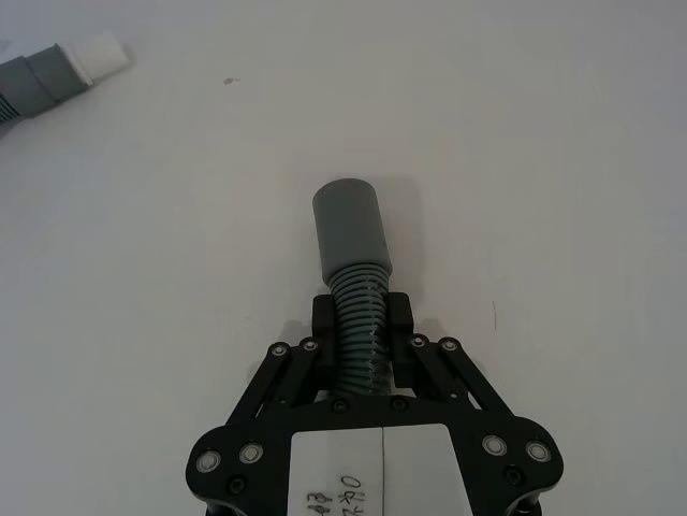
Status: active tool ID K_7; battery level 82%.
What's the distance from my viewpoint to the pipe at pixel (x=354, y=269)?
about 0.172 meters

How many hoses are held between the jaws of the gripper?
One hose is held between the jaws of the gripper.

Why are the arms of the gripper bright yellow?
The arms of the gripper are not bright yellow; they are black.

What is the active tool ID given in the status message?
The active tool ID is K_7.

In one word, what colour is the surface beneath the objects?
White

